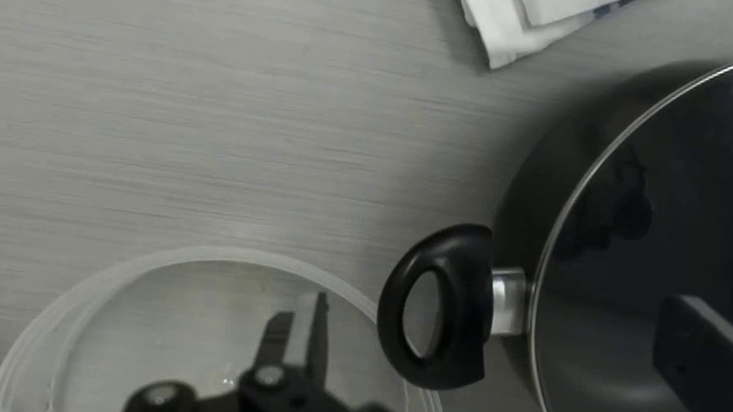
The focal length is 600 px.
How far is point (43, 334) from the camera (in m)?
0.381
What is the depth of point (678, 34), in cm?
36.0
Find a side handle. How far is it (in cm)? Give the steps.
Pixel: (465, 312)
Edges: (434, 233), (434, 390)
Span in pixels = 390 - 233 = 157 px
True span ≈ 7.3 cm
Distance from the camera = focal length · true span / span in pixels = 600 · 7.3 / 157 = 27.9 cm
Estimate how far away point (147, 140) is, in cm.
35.4
